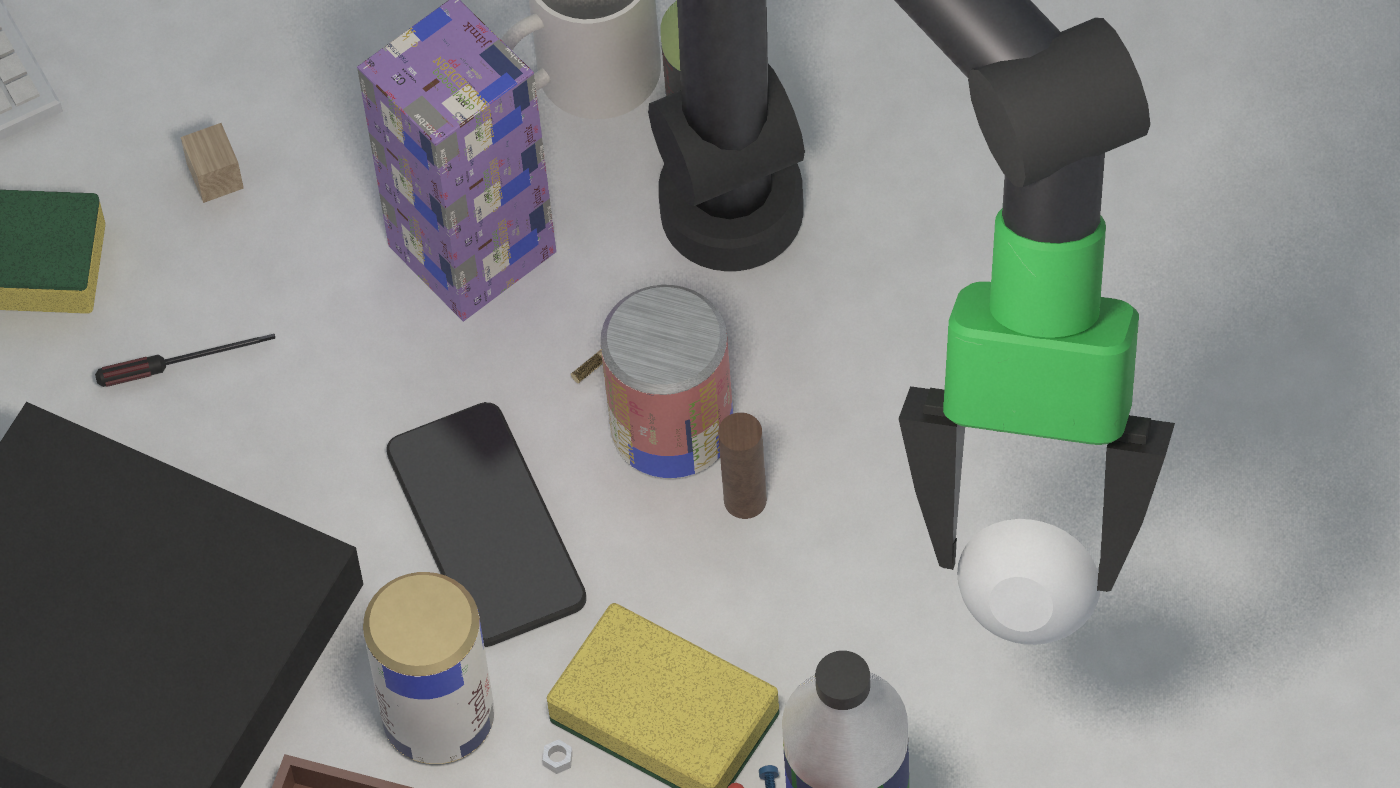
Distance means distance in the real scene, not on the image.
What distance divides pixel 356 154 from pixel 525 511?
281 millimetres

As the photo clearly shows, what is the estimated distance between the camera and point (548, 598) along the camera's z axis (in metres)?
3.311

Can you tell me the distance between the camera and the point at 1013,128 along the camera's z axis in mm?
2892

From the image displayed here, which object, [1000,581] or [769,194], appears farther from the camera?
[769,194]

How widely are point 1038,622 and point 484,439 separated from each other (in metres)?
0.434

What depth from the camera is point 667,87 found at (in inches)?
135.46

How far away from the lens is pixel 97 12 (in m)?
3.541

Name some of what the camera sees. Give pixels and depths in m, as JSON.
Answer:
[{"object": "can", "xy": [429, 667], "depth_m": 3.166}, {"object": "mug", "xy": [593, 53], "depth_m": 3.421}]

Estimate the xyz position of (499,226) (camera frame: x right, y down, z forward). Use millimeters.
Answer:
(-120, -100, 3364)

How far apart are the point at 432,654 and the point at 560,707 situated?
0.376 ft

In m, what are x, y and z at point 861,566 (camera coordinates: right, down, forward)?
(0.095, 0.102, 3.322)

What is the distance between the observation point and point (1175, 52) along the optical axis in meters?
3.491

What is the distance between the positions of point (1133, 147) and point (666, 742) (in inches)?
19.88

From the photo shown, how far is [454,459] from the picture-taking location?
336.1 centimetres

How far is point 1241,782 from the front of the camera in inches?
127.63

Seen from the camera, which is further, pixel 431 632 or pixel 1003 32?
pixel 431 632

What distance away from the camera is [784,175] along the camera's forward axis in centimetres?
341.8
